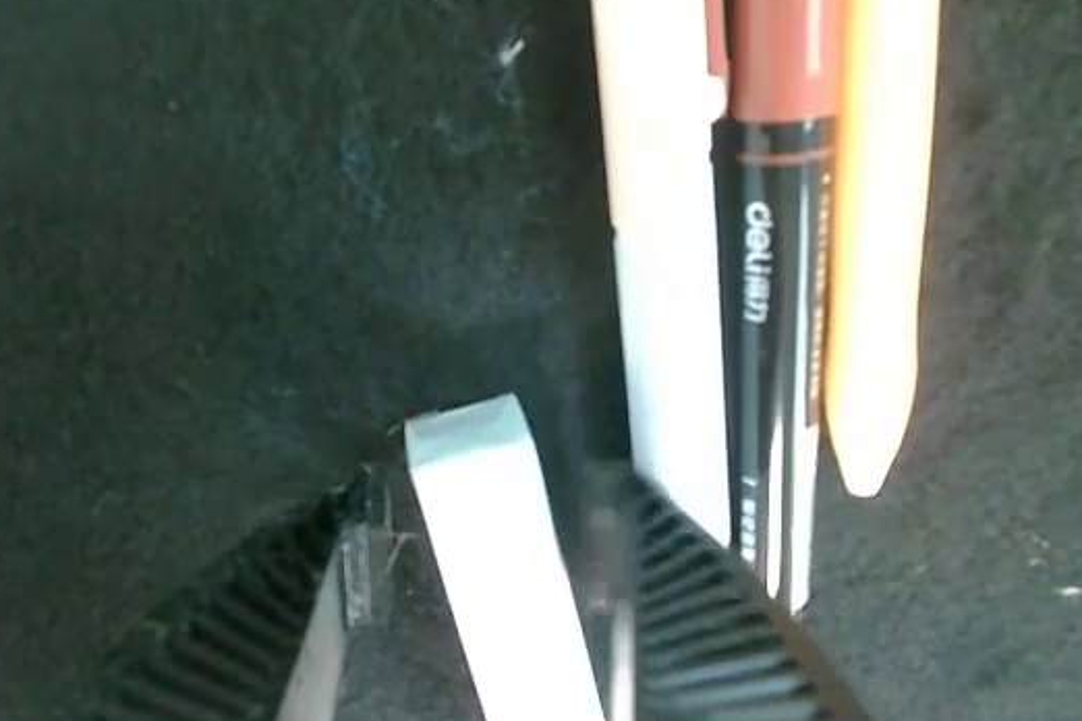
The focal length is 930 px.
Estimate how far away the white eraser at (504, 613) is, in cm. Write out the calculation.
Physical size ≈ 1.8 cm
Opposite edges: (457, 626), (573, 596)
Size in the image = sqrt((573 - 457)^2 + (626 - 596)^2) = 120 px
Distance from the camera = focal length * physical size / size in the image = 930 * 1.8 / 120 = 13.9 cm
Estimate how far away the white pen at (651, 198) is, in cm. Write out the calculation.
Physical size ≈ 1.3 cm
Opposite edges: (611, 202), (714, 193)
Size in the image = sqrt((714 - 611)^2 + (202 - 193)^2) = 103 px
Distance from the camera = focal length * physical size / size in the image = 930 * 1.3 / 103 = 11.7 cm
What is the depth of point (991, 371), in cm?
14.1
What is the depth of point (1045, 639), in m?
0.160
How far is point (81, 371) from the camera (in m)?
0.132
